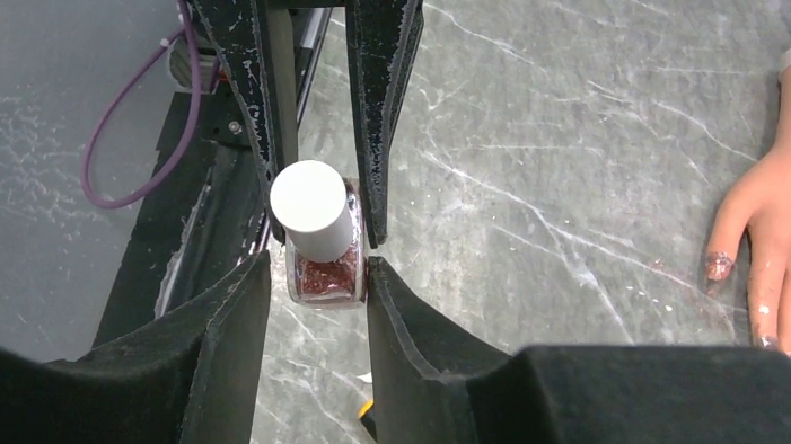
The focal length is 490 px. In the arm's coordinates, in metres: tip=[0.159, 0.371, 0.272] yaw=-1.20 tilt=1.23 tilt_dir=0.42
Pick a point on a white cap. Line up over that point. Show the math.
White cap: pixel (307, 193)
Spot straight below the gripper: (316, 266)
Error right in the picture ~ 0.008 m
Error up in the picture ~ 0.002 m
Picture right, in the arm's axes = (cos(yaw), sin(yaw)) = (cos(-1.20), sin(-1.20)) = (0.362, -0.932)
Picture up, in the arm's axes = (-sin(yaw), cos(yaw)) = (0.932, 0.362)
Move = error right * picture right + error up * picture up = 0.008 * (0.362, -0.932) + 0.002 * (0.932, 0.362) = (0.005, -0.007) m
Target = tip + move = (0.159, 0.371) + (0.005, -0.007) = (0.164, 0.364) m
Distance to move = sqrt(0.005**2 + (-0.007)**2) = 0.009 m
Lined up before moving (within 0.02 m)? 0.009 < 0.02, so yes
